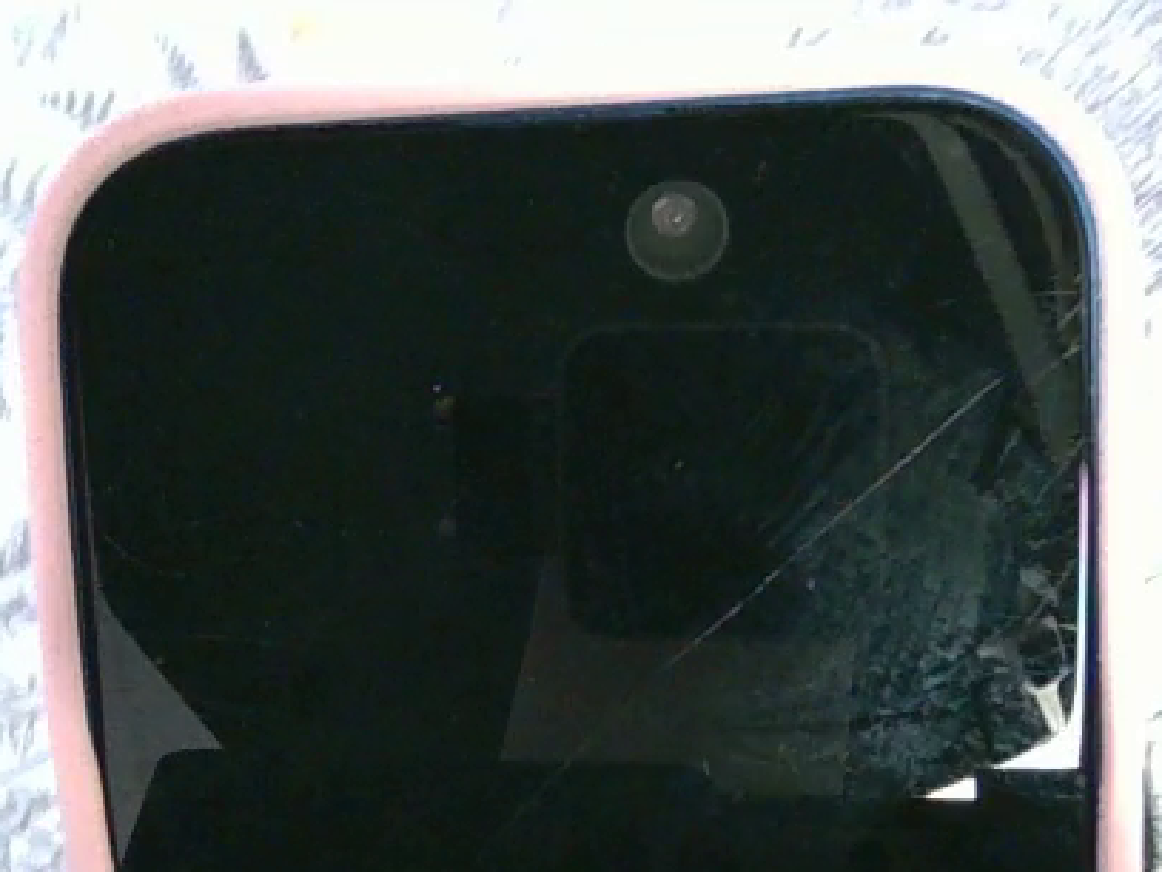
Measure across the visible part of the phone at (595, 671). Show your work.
Physical size ≈ 7.2 cm
Edge pixels: (48, 674), (1110, 670)
Size in the image = √((1110 − 48)² + (674 − 670)²) = 1062 px
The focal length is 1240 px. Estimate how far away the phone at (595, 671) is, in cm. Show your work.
Depth = focal length × physical size / size in the image = 1240 × 7.2 / 1062 = 8.4 cm
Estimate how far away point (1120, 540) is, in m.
0.080
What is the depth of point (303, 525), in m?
0.084
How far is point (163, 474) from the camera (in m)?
0.084
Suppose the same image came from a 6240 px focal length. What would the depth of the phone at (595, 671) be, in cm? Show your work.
Depth = focal length × physical size / size in the image = 6240 × 7.2 / 1062 = 42.3 cm
